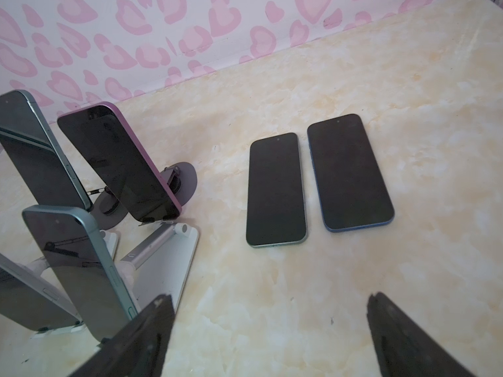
<question>Suppose a haze effect is added that grows stronger toward the top of the picture; which of the blue-edged phone at (357, 206) or the purple phone at (95, 127) looks hazier?</question>
<answer>The purple phone</answer>
<question>After a vertical cut through the gripper's center, which piece, left or right, should I keep to hold on to the teal phone at (64, 229)?</question>
<answer>Left</answer>
<question>Suppose a hand presses on the camera-view left side of the purple phone at (95, 127) and shoves it sideways; will the purple phone at (95, 127) go toward the gripper or away from the gripper?</question>
<answer>Toward the gripper</answer>
<question>Suppose the blue-edged phone at (357, 206) stays put and the teal phone at (64, 229) gets nudged toward it. Seen from the camera, does the teal phone at (64, 229) slide left or right?</question>
<answer>Right</answer>
<question>Suppose something hits the blue-edged phone at (357, 206) on the side next to the purple phone at (95, 127). Does the blue-edged phone at (357, 206) move right or left in the image?</question>
<answer>Right</answer>
<question>If a cord tied at the lens exactly reached the teal phone at (64, 229), would it be too short for the blue-edged phone at (357, 206)?</question>
<answer>Yes</answer>
